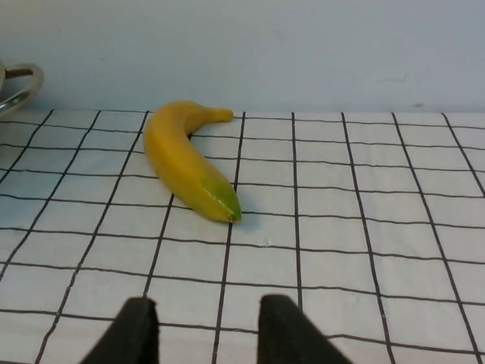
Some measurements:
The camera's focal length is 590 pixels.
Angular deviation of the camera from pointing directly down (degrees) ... 58 degrees
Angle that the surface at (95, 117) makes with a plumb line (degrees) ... 90 degrees
